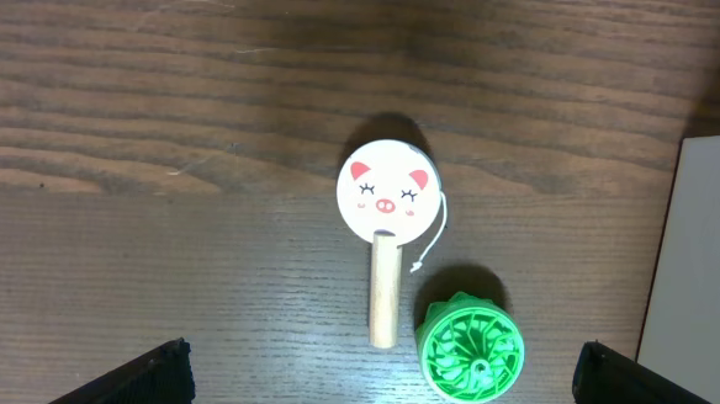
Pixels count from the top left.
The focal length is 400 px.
Prompt: If the round green ridged toy located at column 469, row 339 were pushed directly away from the centre of the photo, which way would it move in the image, left or right?
A: right B: left
Response: A

Prompt: If the round green ridged toy located at column 469, row 339 were shoved to the left across the picture, would it head toward the middle or the edge?
A: the middle B: the edge
Response: A

